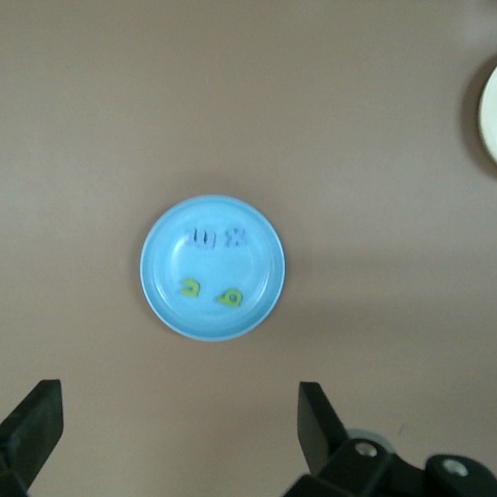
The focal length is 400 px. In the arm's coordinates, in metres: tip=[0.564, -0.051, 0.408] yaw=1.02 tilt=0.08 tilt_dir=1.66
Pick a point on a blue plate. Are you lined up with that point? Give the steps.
Blue plate: pixel (212, 263)
Spot straight below the gripper: (180, 285)
Error right in the picture ≈ 0.047 m
Error up in the picture ≈ 0.030 m
Picture right, in the arm's axes = (cos(yaw), sin(yaw)) = (cos(1.02), sin(1.02)) = (0.523, 0.852)
Picture up, in the arm's axes = (-sin(yaw), cos(yaw)) = (-0.852, 0.523)
Move = error right * picture right + error up * picture up = 0.047 * (0.523, 0.852) + 0.030 * (-0.852, 0.523) = (-0.001, 0.056) m
Goal = tip + move = (0.564, -0.051) + (-0.001, 0.056) = (0.563, 0.005) m
Distance to move = sqrt((-0.001)^2 + 0.056^2) = 0.056 m
Lined up (within 0.02 m)? 0.056 >= 0.02, so no
